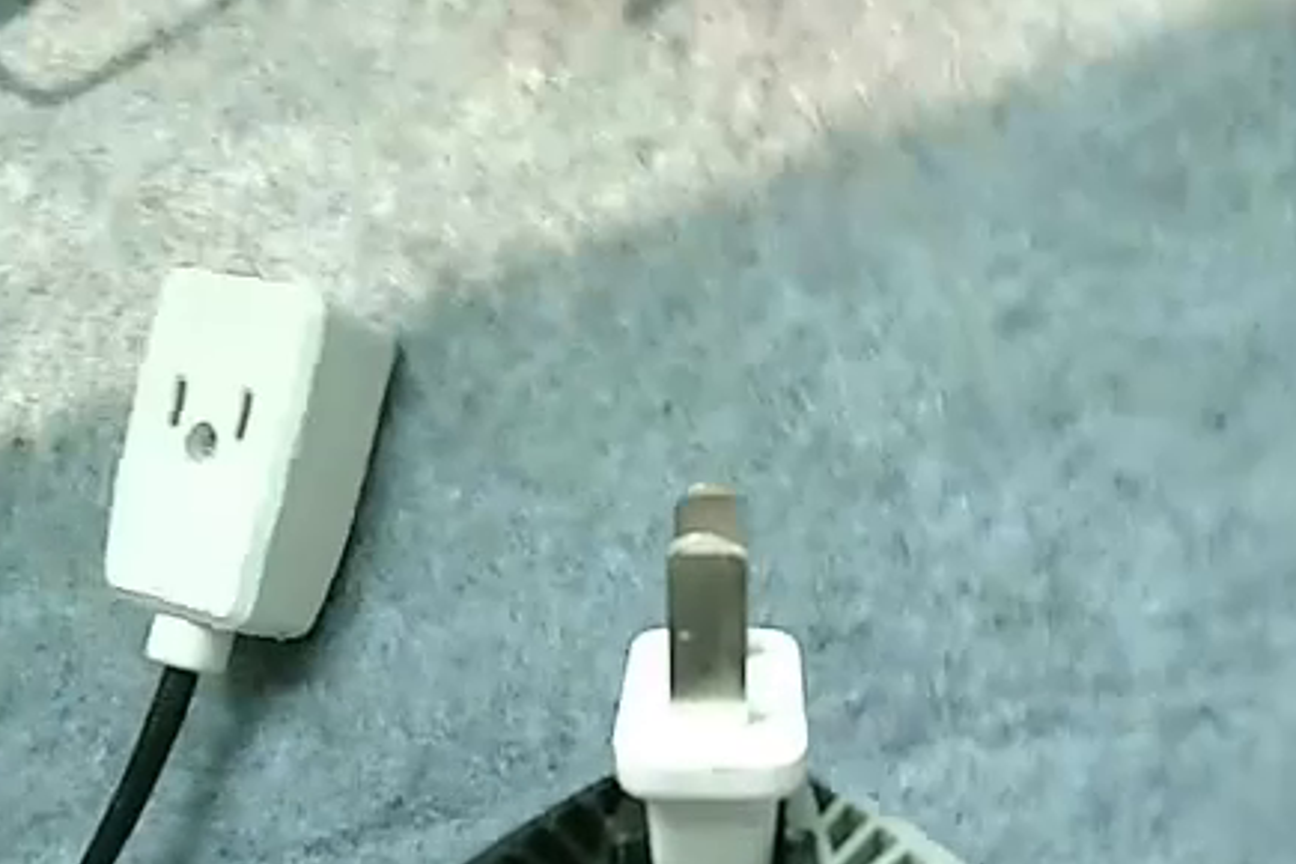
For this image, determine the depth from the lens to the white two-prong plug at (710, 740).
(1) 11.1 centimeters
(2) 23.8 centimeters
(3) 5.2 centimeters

(1)

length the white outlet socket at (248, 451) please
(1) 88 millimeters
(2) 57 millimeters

(2)

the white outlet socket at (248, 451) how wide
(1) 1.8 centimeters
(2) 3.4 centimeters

(2)

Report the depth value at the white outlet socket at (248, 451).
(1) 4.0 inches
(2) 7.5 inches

(2)

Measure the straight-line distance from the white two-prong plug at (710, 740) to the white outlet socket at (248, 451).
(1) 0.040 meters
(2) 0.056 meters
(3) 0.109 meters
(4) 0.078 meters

(3)

